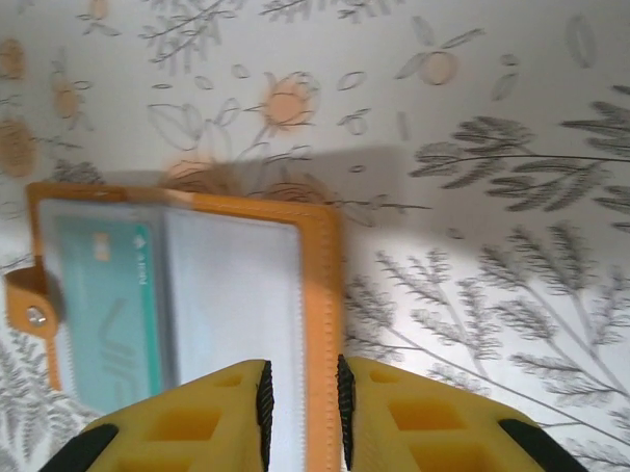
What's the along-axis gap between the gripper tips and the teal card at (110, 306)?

6.4 cm ahead.

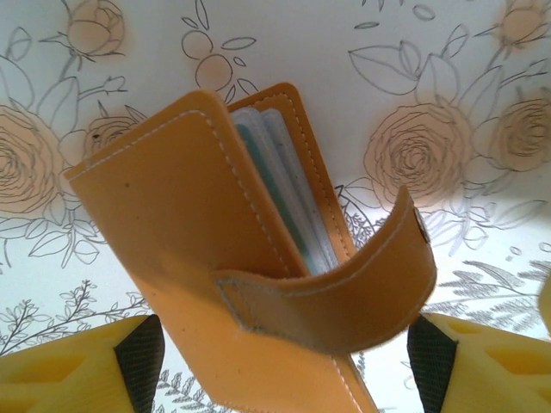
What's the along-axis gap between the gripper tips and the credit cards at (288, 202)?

2.9 cm ahead.

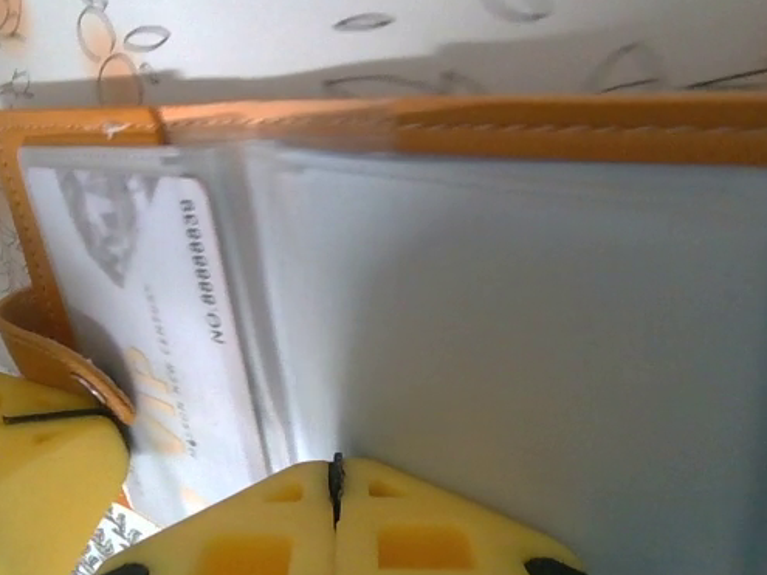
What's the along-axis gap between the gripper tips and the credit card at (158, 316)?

2.7 cm ahead.

